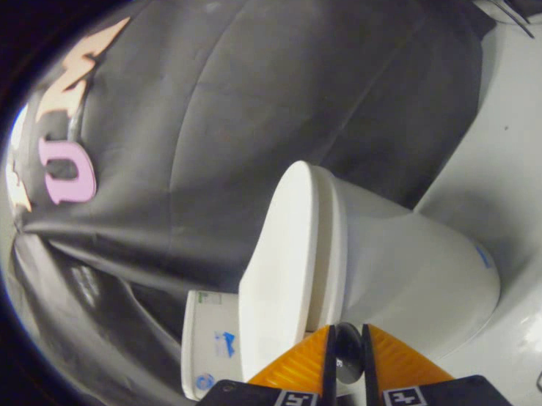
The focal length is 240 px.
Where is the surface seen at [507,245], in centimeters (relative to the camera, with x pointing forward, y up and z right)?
(23.8, -7.7, 38.6)

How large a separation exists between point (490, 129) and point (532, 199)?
0.212m

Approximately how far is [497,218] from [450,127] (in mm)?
287

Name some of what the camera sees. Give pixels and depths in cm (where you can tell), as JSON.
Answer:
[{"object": "black cloth wall", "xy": [259, 101], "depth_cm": 45.0}, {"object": "white tank", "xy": [208, 343], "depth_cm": 44.2}, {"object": "lid", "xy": [277, 270]}, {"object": "toilet", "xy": [391, 270]}, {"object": "bowl", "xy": [421, 278]}]

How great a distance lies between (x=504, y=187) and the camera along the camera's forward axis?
271 mm

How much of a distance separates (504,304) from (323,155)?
0.518m

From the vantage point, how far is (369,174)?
547 millimetres

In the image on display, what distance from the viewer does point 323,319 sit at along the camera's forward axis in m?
0.141

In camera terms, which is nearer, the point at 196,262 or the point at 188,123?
the point at 188,123

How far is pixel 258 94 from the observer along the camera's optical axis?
438 mm

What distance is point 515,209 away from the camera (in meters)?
0.238

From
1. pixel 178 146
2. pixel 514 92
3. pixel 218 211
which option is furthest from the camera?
pixel 218 211

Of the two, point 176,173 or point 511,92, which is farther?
point 176,173

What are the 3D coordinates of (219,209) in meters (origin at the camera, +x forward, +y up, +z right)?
(0.675, -0.017, -0.151)

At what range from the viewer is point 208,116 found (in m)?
0.480

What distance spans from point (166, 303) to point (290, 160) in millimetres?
583

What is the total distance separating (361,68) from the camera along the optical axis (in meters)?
0.372

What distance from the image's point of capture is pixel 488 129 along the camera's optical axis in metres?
0.318
